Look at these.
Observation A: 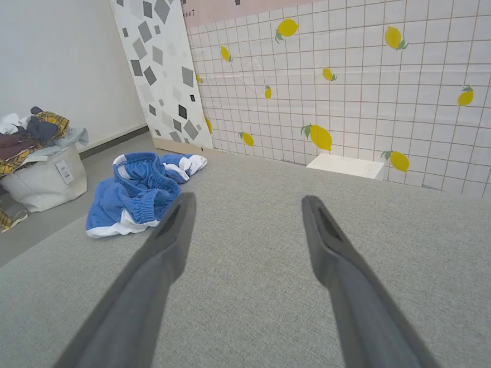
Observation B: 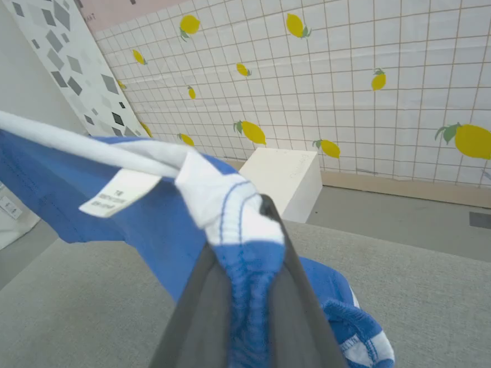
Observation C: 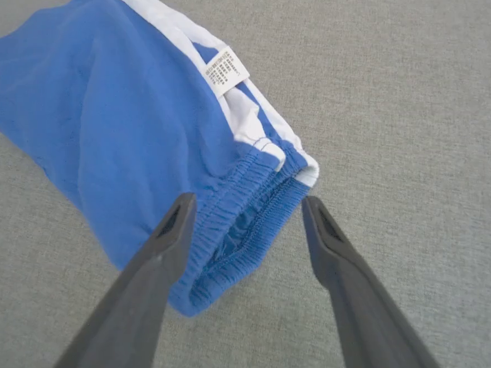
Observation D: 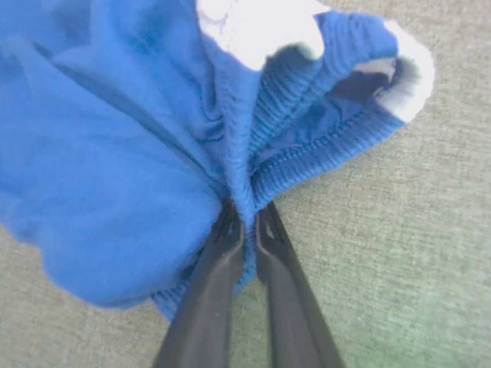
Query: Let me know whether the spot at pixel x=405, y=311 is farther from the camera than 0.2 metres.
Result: no
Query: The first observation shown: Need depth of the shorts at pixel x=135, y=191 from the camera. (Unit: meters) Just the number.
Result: 0.39
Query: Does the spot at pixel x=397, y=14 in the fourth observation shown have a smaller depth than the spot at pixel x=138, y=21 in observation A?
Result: yes
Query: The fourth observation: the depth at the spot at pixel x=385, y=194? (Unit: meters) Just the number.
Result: 0.09
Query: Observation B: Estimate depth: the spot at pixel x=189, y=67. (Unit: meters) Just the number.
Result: 0.87
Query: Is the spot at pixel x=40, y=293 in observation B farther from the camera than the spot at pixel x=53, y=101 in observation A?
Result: no
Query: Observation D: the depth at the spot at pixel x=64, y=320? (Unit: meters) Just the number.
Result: 0.10
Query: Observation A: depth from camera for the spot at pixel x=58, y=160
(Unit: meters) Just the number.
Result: 1.24
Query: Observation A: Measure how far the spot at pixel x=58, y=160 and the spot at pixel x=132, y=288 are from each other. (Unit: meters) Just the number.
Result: 1.46
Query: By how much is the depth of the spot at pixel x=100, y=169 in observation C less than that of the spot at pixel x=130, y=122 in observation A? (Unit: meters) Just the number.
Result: 1.83
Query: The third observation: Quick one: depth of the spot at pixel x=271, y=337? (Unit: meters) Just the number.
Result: 0.15
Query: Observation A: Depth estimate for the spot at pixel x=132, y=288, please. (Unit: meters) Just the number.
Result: 0.07
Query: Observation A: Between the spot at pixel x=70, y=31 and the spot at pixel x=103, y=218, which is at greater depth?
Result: spot at pixel x=70, y=31
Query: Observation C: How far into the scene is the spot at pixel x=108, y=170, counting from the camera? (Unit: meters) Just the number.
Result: 0.16
